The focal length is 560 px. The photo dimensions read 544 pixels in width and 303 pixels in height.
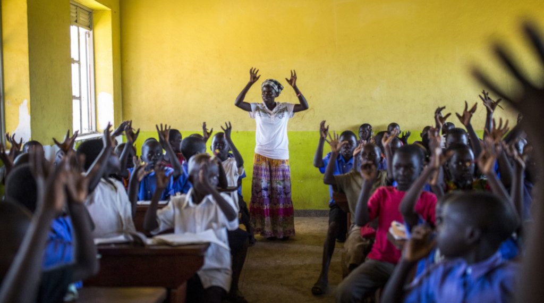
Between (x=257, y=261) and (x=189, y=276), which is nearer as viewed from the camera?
(x=189, y=276)

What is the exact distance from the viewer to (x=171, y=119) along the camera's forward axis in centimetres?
718

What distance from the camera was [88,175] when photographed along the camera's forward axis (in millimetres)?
2766

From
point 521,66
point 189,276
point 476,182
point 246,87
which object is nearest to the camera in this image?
point 521,66

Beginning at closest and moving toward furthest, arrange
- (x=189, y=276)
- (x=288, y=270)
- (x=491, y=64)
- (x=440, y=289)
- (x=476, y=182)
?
(x=440, y=289) → (x=189, y=276) → (x=476, y=182) → (x=288, y=270) → (x=491, y=64)

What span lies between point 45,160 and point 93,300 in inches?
21.8

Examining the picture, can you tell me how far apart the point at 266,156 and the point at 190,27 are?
226 cm

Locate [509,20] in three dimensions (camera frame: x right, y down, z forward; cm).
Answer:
(295, -163, 695)

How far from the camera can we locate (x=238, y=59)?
7.04 metres

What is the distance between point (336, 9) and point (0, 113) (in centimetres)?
402

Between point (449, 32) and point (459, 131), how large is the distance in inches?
114

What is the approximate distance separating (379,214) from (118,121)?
16.1ft

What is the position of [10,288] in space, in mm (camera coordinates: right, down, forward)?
(-654, 342, 1398)

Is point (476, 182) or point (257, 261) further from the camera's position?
point (257, 261)

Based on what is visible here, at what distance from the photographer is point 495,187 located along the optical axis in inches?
93.5

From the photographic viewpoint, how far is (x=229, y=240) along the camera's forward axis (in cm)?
352

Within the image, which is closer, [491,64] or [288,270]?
[288,270]

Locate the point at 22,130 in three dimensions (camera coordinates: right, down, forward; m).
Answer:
(-2.26, -0.19, 5.06)

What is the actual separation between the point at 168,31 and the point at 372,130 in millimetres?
2861

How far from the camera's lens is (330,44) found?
6.97m

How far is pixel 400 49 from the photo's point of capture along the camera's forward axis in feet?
22.9

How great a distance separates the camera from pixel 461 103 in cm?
701

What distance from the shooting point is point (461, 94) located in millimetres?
7008
